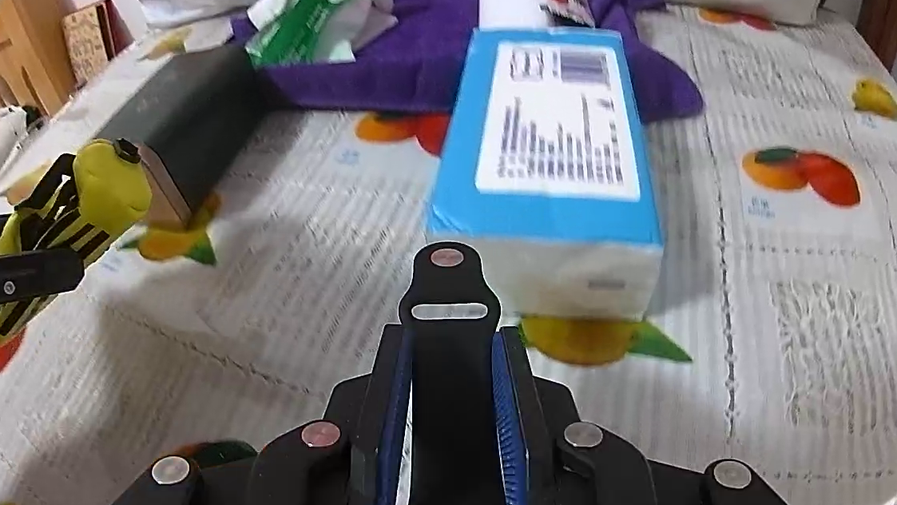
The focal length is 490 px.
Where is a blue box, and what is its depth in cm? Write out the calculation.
Pixel: (545, 181)
Opposite edges: (440, 169), (651, 175)
Apparent size = sqrt((651 - 440)^2 + (175 - 169)^2) = 211 px
Physical size ≈ 8.5 cm
Distance = focal length * physical size / apparent size = 490 * 8.5 / 211 = 19.7 cm
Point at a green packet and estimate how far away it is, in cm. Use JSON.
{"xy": [288, 41], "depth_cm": 34.8}
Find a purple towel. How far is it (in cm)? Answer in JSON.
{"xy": [412, 66], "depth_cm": 30.1}
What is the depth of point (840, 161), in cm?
24.9
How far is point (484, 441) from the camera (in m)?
0.104
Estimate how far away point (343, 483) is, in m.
0.071
